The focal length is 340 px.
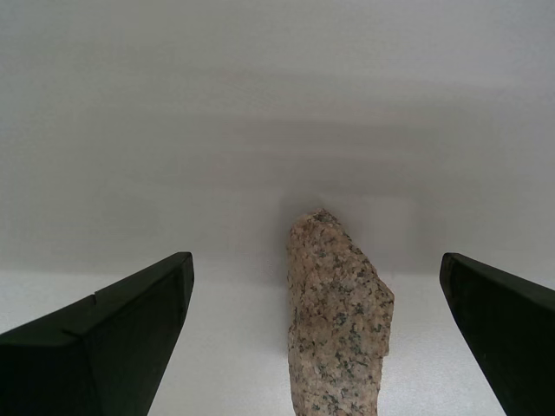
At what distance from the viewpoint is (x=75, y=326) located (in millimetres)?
61

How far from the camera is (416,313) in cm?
12.9

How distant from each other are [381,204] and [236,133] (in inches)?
2.38

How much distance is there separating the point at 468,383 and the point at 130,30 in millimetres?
186

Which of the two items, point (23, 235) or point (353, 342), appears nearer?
point (353, 342)

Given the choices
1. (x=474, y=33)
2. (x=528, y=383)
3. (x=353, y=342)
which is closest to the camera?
(x=528, y=383)

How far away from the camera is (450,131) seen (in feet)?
0.417

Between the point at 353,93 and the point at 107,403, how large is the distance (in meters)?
0.118

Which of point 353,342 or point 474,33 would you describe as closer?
point 353,342

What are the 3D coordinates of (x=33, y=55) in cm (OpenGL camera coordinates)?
(-9.6, 5.9, -13.0)

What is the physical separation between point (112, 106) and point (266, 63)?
61mm

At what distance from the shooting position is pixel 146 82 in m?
0.129

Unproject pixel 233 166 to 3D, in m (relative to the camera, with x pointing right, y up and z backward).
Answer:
(-0.019, 0.016, -0.129)

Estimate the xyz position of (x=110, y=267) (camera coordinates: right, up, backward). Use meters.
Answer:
(-0.067, -0.022, -0.130)

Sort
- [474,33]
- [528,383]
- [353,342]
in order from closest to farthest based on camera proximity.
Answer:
[528,383] → [353,342] → [474,33]

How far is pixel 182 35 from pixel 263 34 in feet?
0.100

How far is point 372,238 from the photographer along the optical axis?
12.8cm

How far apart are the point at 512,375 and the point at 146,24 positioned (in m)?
0.159

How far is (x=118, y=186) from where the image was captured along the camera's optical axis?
0.426 feet

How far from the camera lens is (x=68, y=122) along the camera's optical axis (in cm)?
13.0

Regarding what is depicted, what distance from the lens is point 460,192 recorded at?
0.418 feet

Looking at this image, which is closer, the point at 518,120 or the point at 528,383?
the point at 528,383

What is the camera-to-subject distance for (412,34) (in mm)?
127
